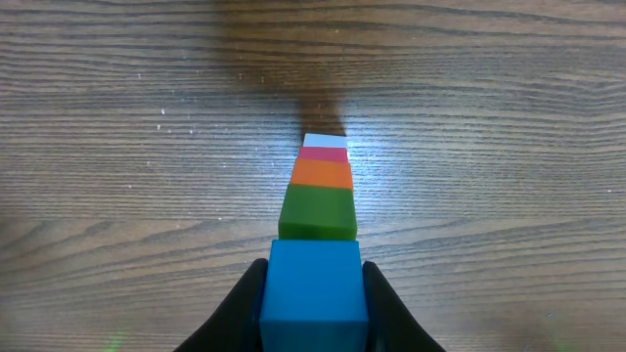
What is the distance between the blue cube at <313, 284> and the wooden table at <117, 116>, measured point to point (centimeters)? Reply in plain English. As the crow flies, the blue cube at <313, 284> to the wooden table at <117, 116> is 17.9 centimetres.
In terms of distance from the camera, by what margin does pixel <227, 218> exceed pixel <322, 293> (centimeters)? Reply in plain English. Along the optical axis, pixel <227, 218> is offset behind pixel <322, 293> by 14.8 centimetres.
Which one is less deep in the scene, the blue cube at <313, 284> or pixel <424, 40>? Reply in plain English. Comparing the blue cube at <313, 284> with pixel <424, 40>, the nearer to the camera is the blue cube at <313, 284>.
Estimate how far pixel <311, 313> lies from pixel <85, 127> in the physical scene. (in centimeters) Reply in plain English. From pixel <85, 127> to pixel <311, 313> it is 20.1 centimetres.
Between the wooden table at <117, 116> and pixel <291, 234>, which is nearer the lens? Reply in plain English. Between pixel <291, 234> and the wooden table at <117, 116>, the one that comes first in depth is pixel <291, 234>.
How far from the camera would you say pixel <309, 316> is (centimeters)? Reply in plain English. From the lens, pixel <309, 316> is about 7.3 centimetres away.
